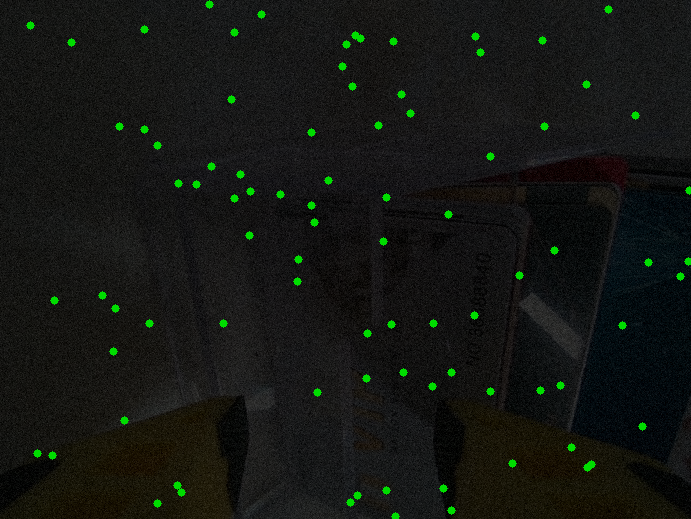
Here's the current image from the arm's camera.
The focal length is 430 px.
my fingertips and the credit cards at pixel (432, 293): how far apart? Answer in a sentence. I estimate 3.4 centimeters.
